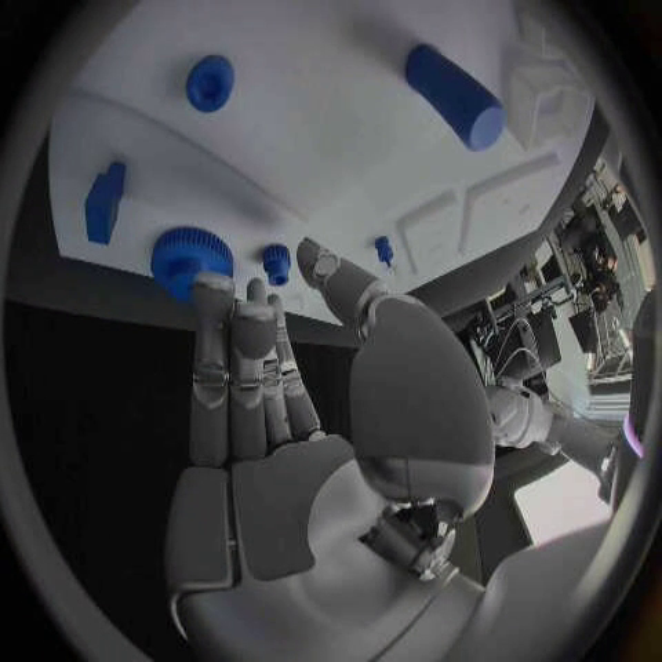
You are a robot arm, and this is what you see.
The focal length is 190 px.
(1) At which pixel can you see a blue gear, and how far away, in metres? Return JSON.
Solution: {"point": [192, 255], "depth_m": 0.10}
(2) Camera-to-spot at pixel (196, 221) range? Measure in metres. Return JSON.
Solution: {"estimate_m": 0.09}
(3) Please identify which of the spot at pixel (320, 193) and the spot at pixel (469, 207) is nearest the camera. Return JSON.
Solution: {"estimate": "spot at pixel (320, 193)"}
